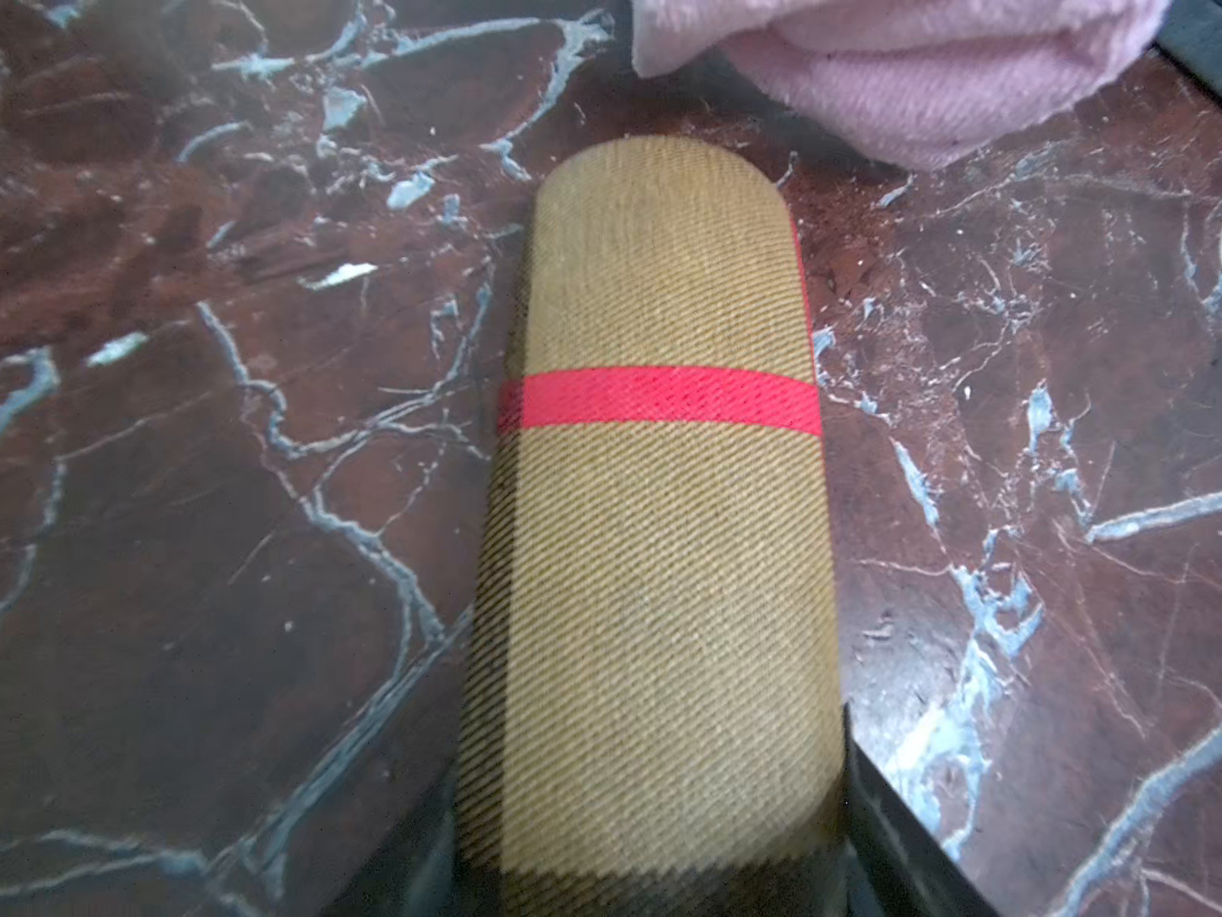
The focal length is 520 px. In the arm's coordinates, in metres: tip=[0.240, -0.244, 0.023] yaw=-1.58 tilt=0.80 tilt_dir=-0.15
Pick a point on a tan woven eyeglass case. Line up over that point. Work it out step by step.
Tan woven eyeglass case: pixel (663, 469)
Where the gripper would land: (645, 733)
Error right in the picture: about -0.002 m
Error up in the picture: about 0.041 m
Picture right, in the arm's axes = (cos(yaw), sin(yaw)) = (cos(-1.58), sin(-1.58)) = (-0.009, -1.000)
Picture up, in the arm's axes = (-sin(yaw), cos(yaw)) = (1.000, -0.009)
Move = error right * picture right + error up * picture up = -0.002 * (-0.009, -1.000) + 0.041 * (1.000, -0.009) = (0.041, 0.002) m
Goal = tip + move = (0.240, -0.244) + (0.041, 0.002) = (0.281, -0.242) m
Length of the move = sqrt(0.041^2 + 0.002^2) = 0.041 m
Lined up before the move (within 0.02 m)? 0.041 >= 0.02, so no
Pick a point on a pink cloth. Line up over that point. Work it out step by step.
Pink cloth: pixel (922, 78)
Where the gripper would land: (645, 733)
Error right in the picture: about 0.060 m
Error up in the picture: about 0.133 m
Picture right, in the arm's axes = (cos(yaw), sin(yaw)) = (cos(-1.58), sin(-1.58)) = (-0.009, -1.000)
Picture up, in the arm's axes = (-sin(yaw), cos(yaw)) = (1.000, -0.009)
Move = error right * picture right + error up * picture up = 0.060 * (-0.009, -1.000) + 0.133 * (1.000, -0.009) = (0.132, -0.061) m
Goal = tip + move = (0.240, -0.244) + (0.132, -0.061) = (0.372, -0.305) m
Length of the move = sqrt(0.132^2 + (-0.061)^2) = 0.145 m
Lined up before the move (within 0.02 m)? 0.145 >= 0.02, so no
